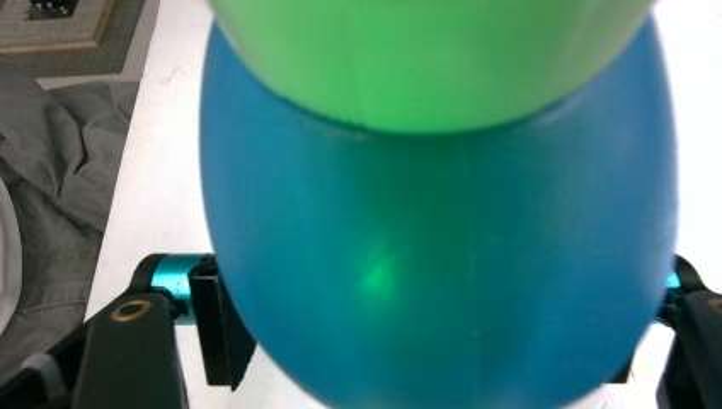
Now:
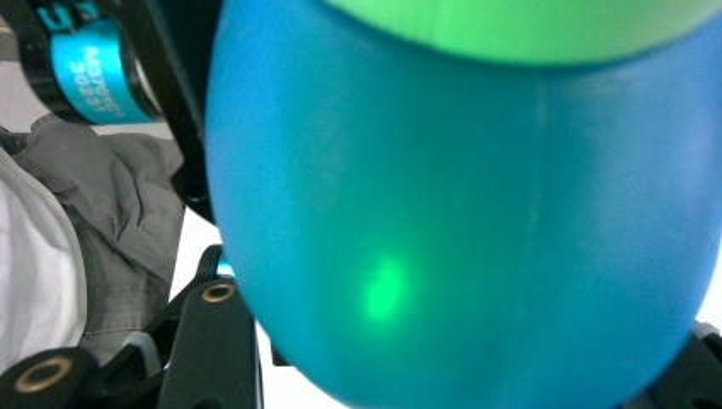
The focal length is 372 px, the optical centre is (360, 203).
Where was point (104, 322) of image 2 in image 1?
[44, 296]
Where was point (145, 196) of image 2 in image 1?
[89, 143]
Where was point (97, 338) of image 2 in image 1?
[36, 315]
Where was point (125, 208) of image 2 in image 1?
[65, 158]
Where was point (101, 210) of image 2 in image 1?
[31, 157]
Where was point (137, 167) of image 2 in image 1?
[85, 118]
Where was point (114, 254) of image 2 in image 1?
[60, 216]
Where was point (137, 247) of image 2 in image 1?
[80, 203]
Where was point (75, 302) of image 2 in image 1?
[0, 270]
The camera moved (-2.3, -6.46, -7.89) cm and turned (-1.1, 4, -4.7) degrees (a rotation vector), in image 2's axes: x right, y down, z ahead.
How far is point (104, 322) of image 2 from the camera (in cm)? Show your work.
Match in image 1: (44, 296)
Lens distortion: small
Corrected for the turn = (44, 296) rotated by (1.1, -4, 4.7) degrees = (-9, 265)
Shift in x = -9 - 104 = -113 px
Pixels from centre = -9 - 360 = -369 px
Depth = (focal length * move right - pixels from centre * move ahead) / shift = (372 * (-2.3) - (-369) * (-7.89)) / (-113) = (-855.6 - 2911.41) / (-113) = -3767.01 / (-113) = 33.3 cm
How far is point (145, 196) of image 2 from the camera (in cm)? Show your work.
Match in image 1: (89, 143)
Lens distortion: small
Corrected for the turn = (89, 143) rotated by (1.1, -4, 4.7) degrees = (52, 108)
Shift in x = 52 - 145 = -93 px
Pixels from centre = 52 - 360 = -308 px
Depth = (focal length * move right - pixels from centre * move ahead) / shift = (372 * (-2.3) - (-308) * (-7.89)) / (-93) = (-855.6 - 2430.12) / (-93) = -3285.72 / (-93) = 35.3 cm
